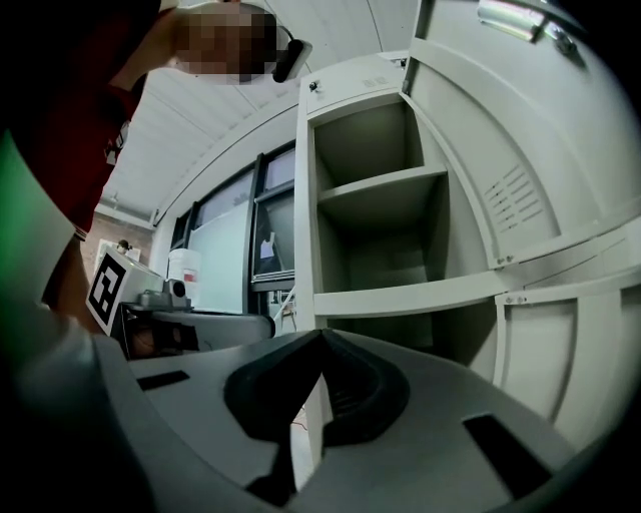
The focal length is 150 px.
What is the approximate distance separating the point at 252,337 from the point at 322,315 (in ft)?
0.37

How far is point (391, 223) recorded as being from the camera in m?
0.47

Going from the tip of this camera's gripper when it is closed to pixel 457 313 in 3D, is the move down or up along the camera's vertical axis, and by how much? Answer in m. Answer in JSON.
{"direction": "down", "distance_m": 0.081}

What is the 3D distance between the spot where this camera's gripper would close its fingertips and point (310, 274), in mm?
116

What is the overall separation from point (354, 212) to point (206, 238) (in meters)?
2.26

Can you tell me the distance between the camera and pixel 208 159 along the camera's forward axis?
1.64 m

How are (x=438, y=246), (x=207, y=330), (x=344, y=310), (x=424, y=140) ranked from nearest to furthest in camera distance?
1. (x=207, y=330)
2. (x=344, y=310)
3. (x=424, y=140)
4. (x=438, y=246)

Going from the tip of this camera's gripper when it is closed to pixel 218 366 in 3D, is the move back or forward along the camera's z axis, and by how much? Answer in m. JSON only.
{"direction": "back", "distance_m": 0.061}

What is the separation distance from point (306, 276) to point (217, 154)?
2331 mm

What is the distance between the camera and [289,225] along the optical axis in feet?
4.36

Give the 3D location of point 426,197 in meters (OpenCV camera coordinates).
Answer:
(0.268, -0.143, 0.331)

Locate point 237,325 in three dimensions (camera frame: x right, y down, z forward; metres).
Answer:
(-0.067, 0.057, 0.104)

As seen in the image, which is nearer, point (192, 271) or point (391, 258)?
point (391, 258)

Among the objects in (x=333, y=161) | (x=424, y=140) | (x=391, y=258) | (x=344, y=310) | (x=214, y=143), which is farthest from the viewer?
(x=214, y=143)

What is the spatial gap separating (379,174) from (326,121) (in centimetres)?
33.0

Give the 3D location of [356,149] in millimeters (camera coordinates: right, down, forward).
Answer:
(112, -342, 434)

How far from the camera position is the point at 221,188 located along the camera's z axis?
201.8 cm

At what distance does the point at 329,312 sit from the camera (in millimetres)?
198

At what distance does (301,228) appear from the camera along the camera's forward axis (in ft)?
0.80

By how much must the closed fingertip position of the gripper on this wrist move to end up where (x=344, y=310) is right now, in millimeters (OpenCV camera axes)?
(36, 21, 84)

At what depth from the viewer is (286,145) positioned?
1.52m

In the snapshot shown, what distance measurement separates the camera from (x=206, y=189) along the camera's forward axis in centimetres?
205.8

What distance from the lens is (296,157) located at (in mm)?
293

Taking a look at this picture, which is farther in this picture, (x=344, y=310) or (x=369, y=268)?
(x=369, y=268)

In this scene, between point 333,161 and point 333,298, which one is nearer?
point 333,298

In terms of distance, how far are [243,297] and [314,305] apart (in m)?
1.21

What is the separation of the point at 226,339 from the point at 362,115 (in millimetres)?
514
